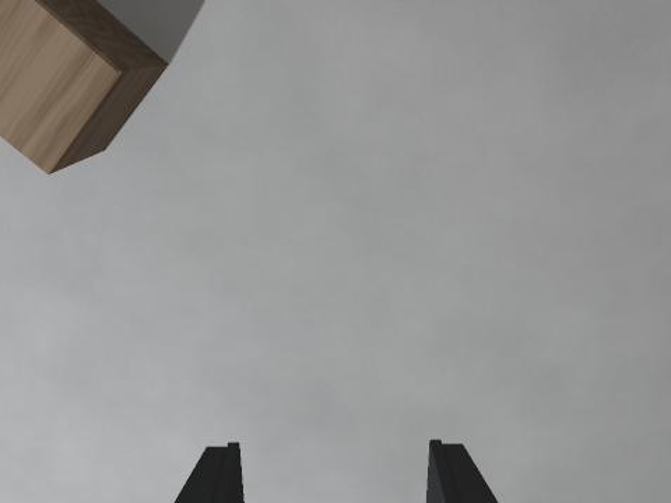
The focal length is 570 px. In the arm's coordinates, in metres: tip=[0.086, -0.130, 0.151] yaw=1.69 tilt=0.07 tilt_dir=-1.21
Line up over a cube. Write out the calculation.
Cube: at (49, 76)
Where the gripper would land: (359, 202)
Error right in the picture ≈ -0.090 m
Error up in the picture ≈ 0.049 m
Picture right, in the arm's axes = (cos(yaw), sin(yaw)) = (cos(1.69), sin(1.69)) = (-0.119, 0.993)
Picture up, in the arm's axes = (-sin(yaw), cos(yaw)) = (-0.993, -0.119)
Move = error right × picture right + error up × picture up = -0.090 × (-0.119, 0.993) + 0.049 × (-0.993, -0.119) = (-0.038, -0.095) m
Target = tip + move = (0.086, -0.130) + (-0.038, -0.095) = (0.048, -0.225) m
Distance to move = √((-0.038)² + (-0.095)²) = 0.102 m
Already lined up (within 0.02 m)? 0.102 ≥ 0.02, so no
